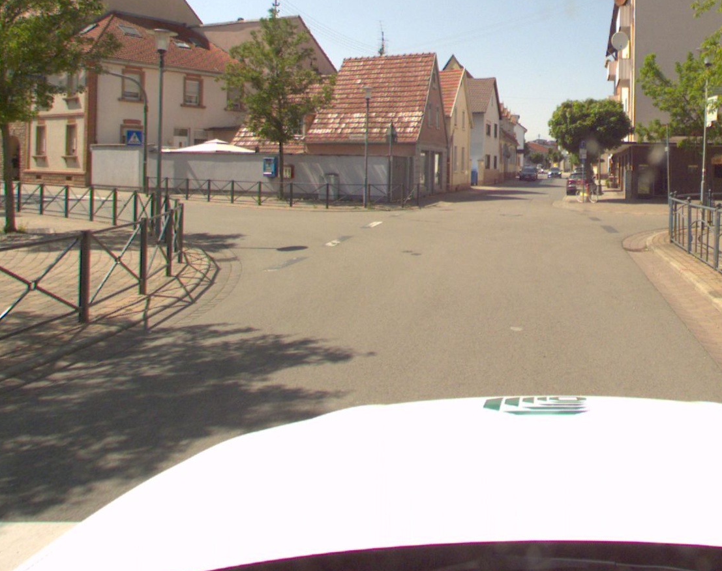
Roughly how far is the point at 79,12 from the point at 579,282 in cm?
1487

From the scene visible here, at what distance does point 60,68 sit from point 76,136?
23904 millimetres

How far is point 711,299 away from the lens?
22.1 feet

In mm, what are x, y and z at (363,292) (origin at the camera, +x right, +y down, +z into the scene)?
(110, 71, 8880)

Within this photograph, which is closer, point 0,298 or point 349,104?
point 0,298

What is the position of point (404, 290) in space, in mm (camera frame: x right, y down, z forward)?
(632, 62, 8706)

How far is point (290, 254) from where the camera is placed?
13.3 meters

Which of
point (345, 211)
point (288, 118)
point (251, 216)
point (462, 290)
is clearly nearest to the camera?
point (462, 290)

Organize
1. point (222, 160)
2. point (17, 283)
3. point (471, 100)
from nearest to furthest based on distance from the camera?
point (17, 283)
point (222, 160)
point (471, 100)

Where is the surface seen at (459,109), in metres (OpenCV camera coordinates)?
(6.21, -10.90, 39.13)

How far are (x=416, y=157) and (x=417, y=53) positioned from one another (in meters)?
6.72

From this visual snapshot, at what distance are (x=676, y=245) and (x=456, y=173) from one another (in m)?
28.6

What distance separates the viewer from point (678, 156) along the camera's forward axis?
28.9 metres

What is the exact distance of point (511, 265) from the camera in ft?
33.3

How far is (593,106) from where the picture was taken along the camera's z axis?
27.5 m

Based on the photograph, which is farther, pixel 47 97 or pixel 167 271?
pixel 47 97

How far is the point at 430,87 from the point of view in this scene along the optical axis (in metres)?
32.3

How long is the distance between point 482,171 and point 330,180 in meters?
23.1

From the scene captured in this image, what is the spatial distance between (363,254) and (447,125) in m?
26.2

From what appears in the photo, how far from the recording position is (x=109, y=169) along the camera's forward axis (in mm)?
36539

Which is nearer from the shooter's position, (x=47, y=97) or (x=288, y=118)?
(x=47, y=97)

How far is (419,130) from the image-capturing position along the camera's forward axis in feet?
100

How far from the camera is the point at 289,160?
29.6 m
